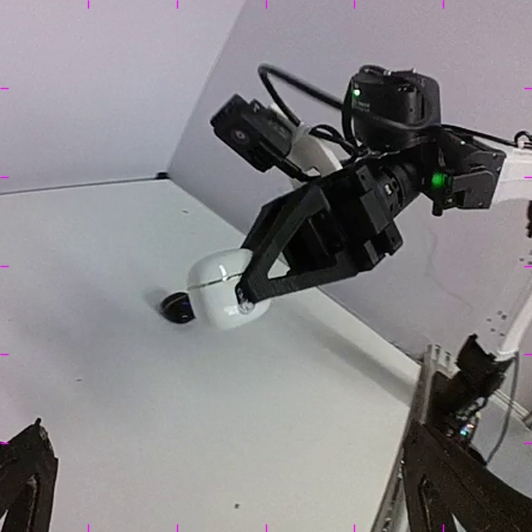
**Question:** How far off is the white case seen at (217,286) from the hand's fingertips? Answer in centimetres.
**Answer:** Approx. 13.9 cm

